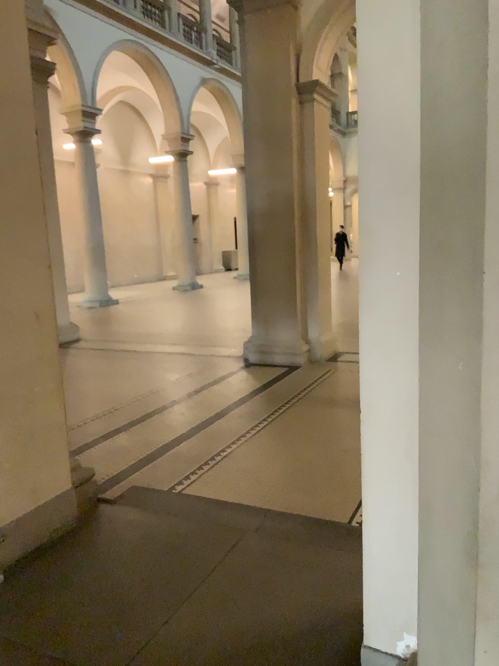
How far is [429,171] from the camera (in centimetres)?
137

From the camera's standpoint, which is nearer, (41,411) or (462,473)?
(462,473)

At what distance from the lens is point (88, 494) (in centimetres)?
316

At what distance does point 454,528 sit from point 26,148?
96.1 inches

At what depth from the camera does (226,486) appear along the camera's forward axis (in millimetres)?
3342

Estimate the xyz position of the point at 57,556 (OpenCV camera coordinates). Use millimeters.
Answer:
(-922, 1113, 2676)

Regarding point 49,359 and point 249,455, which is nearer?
point 49,359

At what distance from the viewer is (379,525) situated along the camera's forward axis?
5.41 feet

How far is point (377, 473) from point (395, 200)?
78 cm

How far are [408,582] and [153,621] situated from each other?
1105mm

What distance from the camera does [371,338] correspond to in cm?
157

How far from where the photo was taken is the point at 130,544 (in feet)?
9.09

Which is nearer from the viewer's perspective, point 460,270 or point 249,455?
point 460,270

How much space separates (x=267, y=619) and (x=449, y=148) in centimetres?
184

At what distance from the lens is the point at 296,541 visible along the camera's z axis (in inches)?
107

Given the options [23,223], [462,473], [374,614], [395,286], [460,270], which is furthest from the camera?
[23,223]

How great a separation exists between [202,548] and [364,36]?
7.46 feet

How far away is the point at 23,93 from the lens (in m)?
2.65

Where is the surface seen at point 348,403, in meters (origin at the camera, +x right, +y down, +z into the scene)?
(0.87, 0.67, 4.82)

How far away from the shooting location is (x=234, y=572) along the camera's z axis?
97.9 inches

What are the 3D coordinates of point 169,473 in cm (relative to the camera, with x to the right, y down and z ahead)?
(-51, 95, 358)

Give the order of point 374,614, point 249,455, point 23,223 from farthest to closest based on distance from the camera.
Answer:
1. point 249,455
2. point 23,223
3. point 374,614

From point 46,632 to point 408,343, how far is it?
1.79m
